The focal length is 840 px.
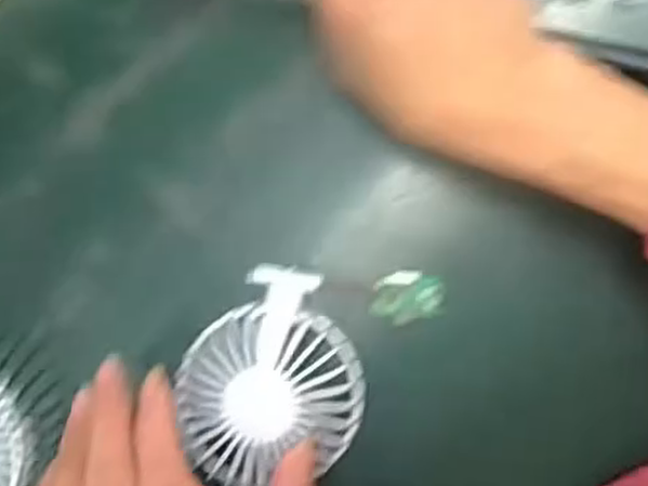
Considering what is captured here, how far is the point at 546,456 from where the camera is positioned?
400 mm

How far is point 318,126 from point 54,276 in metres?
0.150

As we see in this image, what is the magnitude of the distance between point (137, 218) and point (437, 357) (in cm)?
16.3

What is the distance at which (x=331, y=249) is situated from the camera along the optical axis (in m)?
0.416

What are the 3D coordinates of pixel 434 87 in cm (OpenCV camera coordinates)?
(4.5, -6.3, 33.6)

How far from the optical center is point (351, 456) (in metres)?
0.405

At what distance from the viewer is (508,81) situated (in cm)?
32.8

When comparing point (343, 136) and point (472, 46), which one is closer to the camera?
point (472, 46)

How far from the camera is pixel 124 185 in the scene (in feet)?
1.378

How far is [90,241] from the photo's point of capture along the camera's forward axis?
42.1 centimetres

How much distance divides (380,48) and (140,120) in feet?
0.461

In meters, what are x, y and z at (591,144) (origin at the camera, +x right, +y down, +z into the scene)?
(0.104, -0.038, 0.321)

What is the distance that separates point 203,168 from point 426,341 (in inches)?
5.47

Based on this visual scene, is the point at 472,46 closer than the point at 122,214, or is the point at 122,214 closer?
the point at 472,46

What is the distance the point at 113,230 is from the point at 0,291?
6.3 centimetres

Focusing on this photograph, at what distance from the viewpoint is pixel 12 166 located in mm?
423

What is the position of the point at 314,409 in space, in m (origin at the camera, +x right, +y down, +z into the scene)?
(-0.004, 0.076, 0.383)

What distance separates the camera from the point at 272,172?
41.9 centimetres

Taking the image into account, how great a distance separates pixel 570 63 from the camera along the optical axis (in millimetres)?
324

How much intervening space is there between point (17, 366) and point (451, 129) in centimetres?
24.3

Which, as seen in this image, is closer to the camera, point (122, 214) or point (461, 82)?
point (461, 82)
